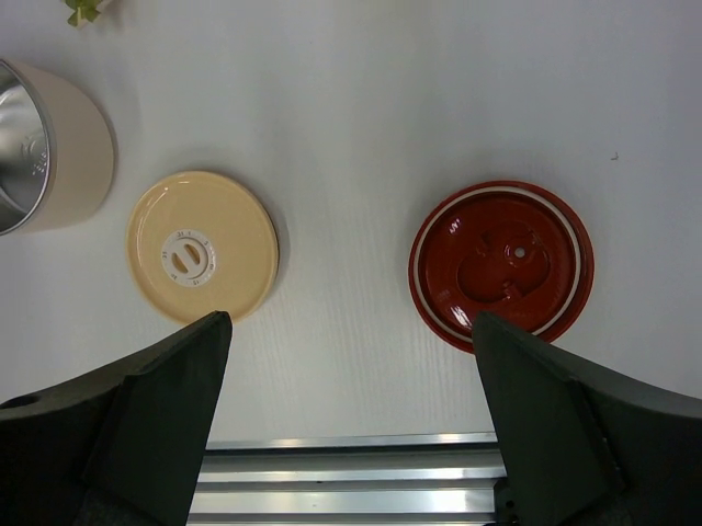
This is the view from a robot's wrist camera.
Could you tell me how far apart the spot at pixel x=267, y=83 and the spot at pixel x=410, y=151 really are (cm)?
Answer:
10.9 cm
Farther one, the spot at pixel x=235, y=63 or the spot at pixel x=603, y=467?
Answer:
The spot at pixel x=235, y=63
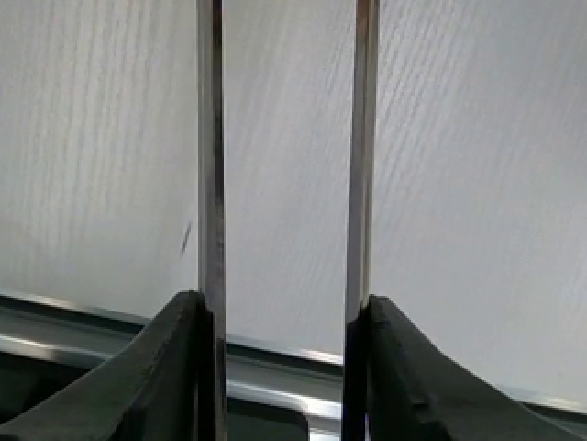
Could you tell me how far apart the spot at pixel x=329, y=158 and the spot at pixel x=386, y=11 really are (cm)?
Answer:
6.1 cm
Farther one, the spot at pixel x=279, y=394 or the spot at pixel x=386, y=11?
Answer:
The spot at pixel x=279, y=394
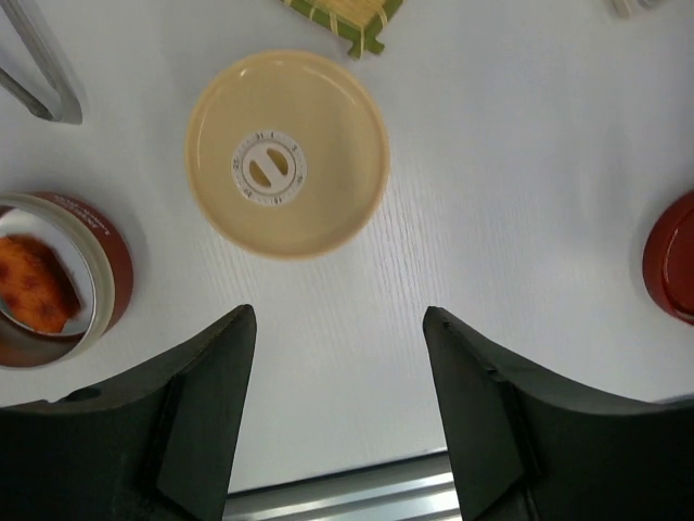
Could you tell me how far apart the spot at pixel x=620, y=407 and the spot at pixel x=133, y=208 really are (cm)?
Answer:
31.7 cm
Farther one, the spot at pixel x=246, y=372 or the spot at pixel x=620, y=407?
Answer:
The spot at pixel x=246, y=372
